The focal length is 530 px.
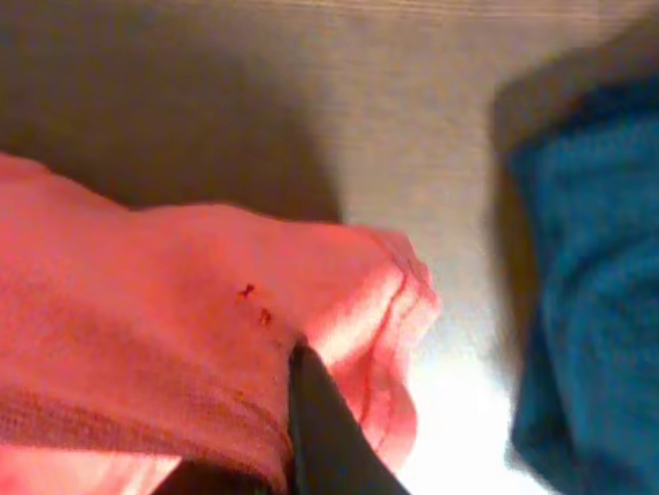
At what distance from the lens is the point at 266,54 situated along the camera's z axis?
258mm

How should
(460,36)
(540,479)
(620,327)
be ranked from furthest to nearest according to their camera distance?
(540,479) > (460,36) > (620,327)

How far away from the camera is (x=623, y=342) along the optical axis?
24.2cm

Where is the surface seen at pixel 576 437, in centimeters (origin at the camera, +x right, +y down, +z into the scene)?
(10.9, 8.4, 24.8)

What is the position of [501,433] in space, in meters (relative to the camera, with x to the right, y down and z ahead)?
(0.092, 0.100, 0.296)

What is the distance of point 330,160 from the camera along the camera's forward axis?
26.8 centimetres

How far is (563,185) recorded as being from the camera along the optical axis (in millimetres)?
246

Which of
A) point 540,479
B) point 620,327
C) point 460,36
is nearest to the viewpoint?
point 620,327

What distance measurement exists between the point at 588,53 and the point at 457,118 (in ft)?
0.232

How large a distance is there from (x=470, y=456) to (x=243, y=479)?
0.268 m

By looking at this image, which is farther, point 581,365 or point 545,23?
point 545,23

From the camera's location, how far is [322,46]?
10.23 inches

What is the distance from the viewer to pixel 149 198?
0.262 metres

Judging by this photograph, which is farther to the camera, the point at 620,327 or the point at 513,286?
the point at 513,286

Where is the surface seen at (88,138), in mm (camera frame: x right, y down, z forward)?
(-122, -56, 257)

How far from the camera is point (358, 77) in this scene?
26.3 cm

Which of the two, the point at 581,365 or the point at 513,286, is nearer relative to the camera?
the point at 581,365

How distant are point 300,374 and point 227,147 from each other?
0.199 meters

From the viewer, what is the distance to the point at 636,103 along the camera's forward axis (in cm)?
25.5

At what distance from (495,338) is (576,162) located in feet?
0.324

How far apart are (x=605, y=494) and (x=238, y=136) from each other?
0.765 feet

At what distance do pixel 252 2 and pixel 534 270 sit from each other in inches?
7.75

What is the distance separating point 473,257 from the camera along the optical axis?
0.280m
